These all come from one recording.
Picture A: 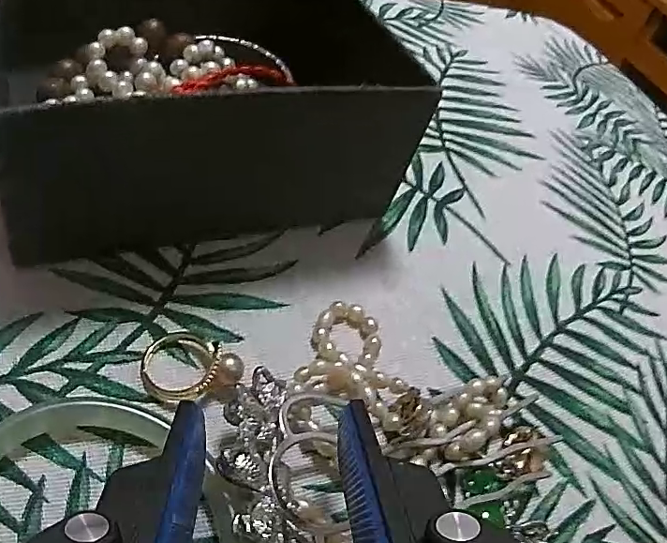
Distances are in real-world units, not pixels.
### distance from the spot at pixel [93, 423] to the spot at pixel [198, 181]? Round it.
Around 3 inches

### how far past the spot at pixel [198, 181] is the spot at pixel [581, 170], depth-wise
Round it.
Around 5 inches

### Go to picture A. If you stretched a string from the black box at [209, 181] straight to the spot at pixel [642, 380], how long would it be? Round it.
Around 7 inches

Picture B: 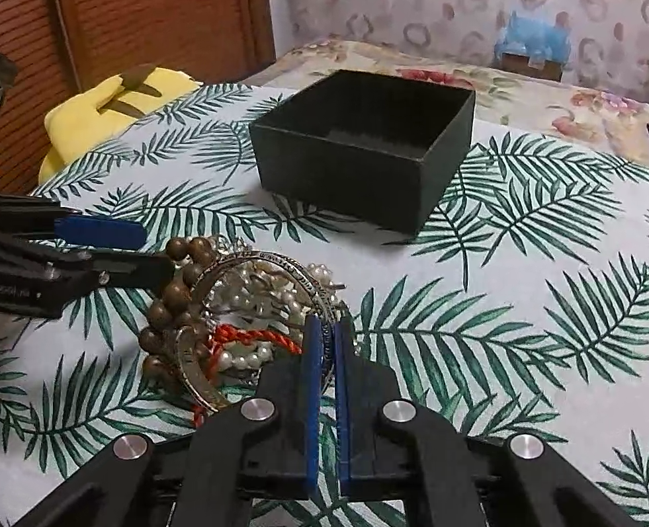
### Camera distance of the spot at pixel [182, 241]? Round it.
Around 9 inches

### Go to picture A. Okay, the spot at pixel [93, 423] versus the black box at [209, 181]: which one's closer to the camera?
The spot at pixel [93, 423]

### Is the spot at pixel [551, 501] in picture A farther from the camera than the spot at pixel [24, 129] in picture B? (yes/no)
No

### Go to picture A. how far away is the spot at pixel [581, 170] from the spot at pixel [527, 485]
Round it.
Around 7 inches

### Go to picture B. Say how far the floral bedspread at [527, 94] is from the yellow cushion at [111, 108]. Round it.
Around 46 inches

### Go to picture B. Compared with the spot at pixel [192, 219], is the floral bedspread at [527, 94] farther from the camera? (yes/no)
Yes

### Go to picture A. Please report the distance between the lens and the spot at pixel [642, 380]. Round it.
Around 8 inches

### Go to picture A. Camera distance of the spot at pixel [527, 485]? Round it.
Around 6 inches

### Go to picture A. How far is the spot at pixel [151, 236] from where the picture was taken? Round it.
Around 6 inches

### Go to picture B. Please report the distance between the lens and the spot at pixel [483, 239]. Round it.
Around 10 inches

